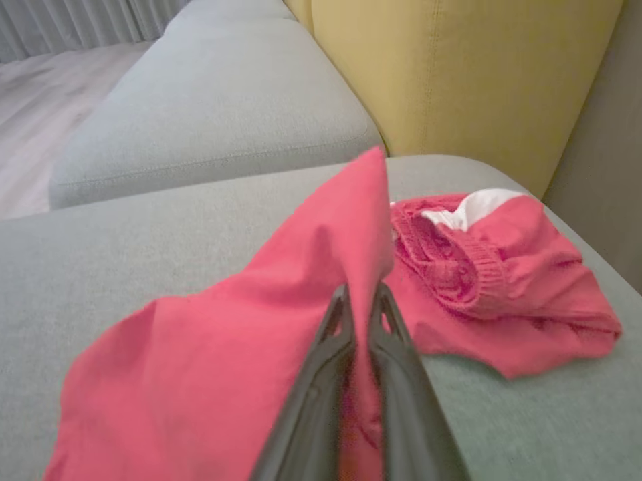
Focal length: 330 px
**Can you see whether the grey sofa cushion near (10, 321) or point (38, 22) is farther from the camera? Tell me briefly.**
Looks like point (38, 22).

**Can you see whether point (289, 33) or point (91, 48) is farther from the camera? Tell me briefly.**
Looks like point (91, 48).

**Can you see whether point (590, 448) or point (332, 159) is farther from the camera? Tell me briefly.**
Looks like point (332, 159).

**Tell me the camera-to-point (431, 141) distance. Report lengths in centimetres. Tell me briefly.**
I'd say 51.1cm.

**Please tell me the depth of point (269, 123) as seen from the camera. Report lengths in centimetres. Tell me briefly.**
Somewhere near 56.3cm.

